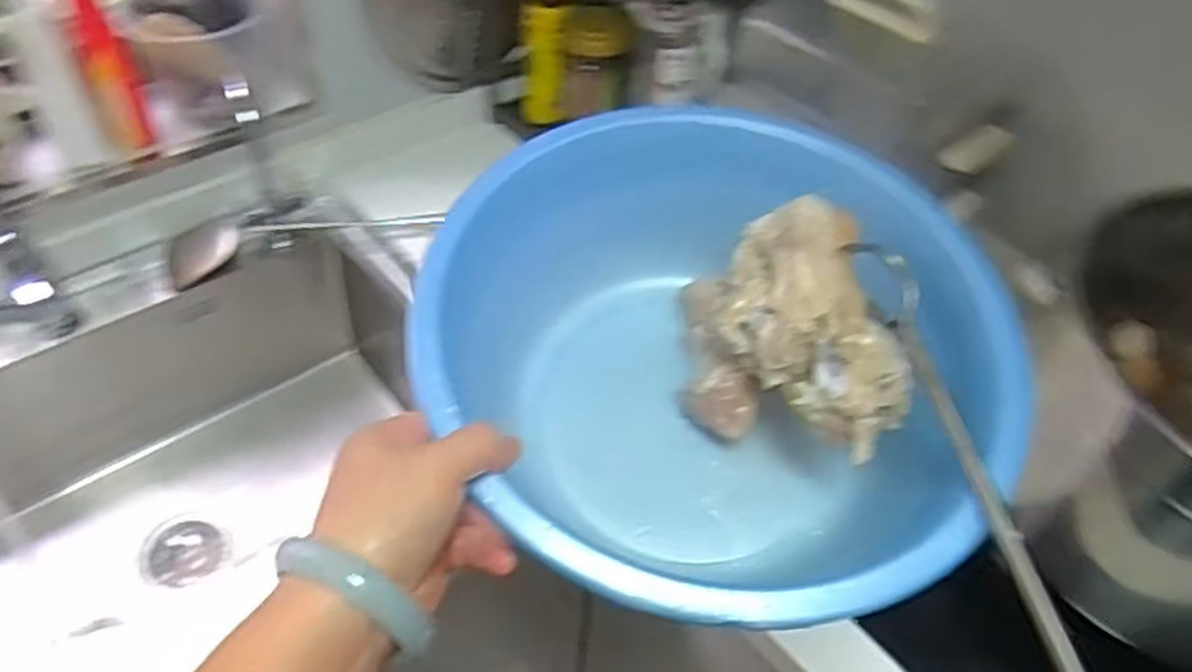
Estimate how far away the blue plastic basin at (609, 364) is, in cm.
47.0
